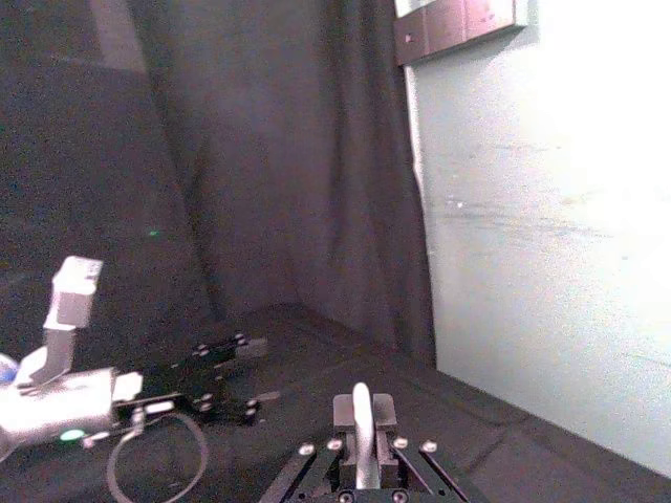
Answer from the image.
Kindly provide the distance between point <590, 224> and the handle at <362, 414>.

Approx. 646 mm.

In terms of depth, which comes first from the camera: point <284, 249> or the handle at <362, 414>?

The handle at <362, 414>.

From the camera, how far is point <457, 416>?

Approx. 494 mm.

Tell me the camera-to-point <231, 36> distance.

Approx. 720 mm.

